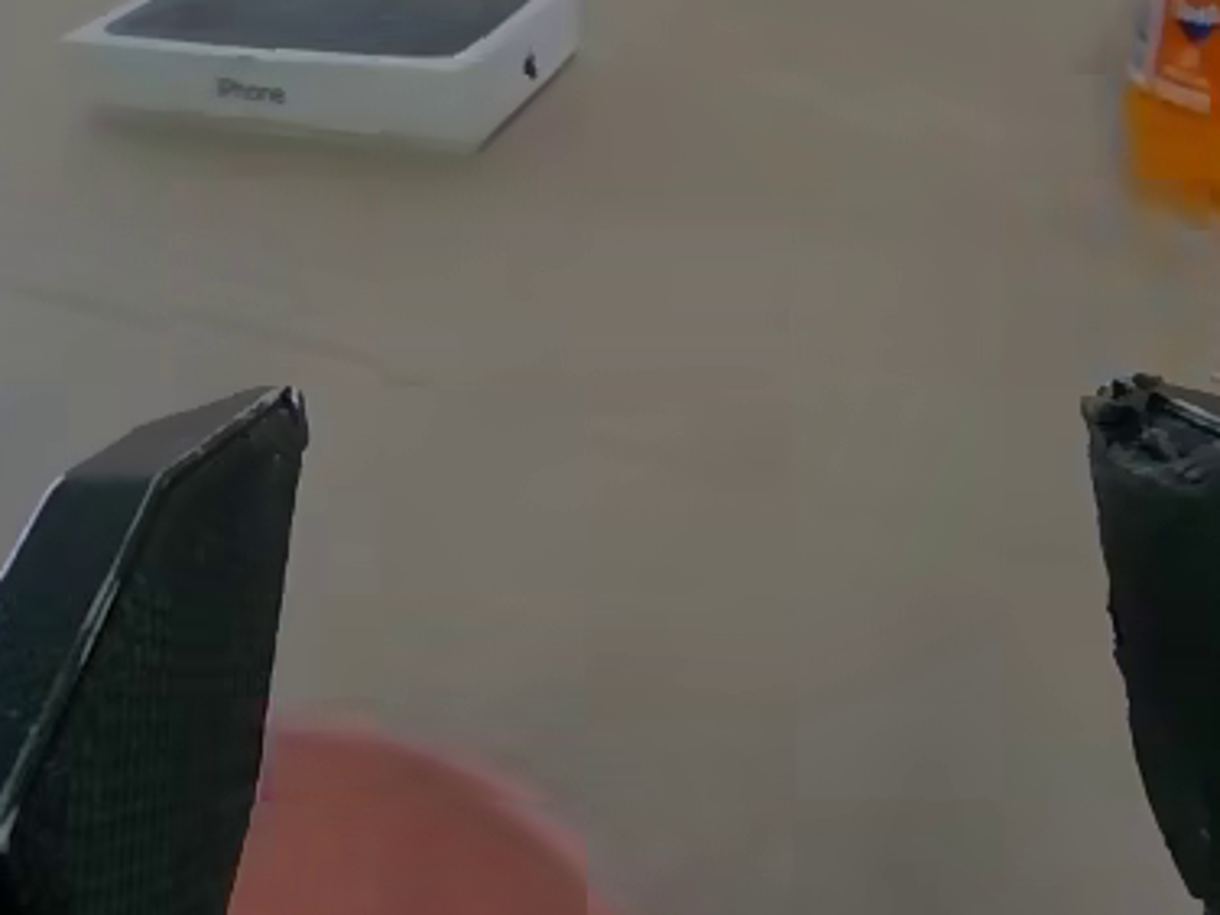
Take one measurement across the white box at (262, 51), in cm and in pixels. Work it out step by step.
True size ≈ 19.0 cm
Edges: (66, 41), (558, 68)
Size in pixels = √((558 - 66)² + (68 - 41)²) = 493 px
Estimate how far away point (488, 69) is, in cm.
43.8
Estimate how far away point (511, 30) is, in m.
0.452
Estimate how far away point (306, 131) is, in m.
0.465
